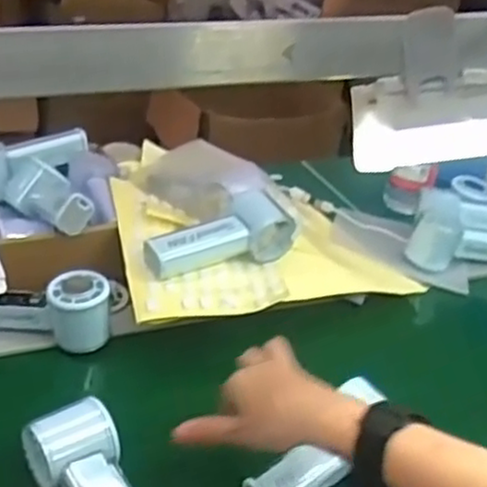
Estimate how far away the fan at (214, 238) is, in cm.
73.3
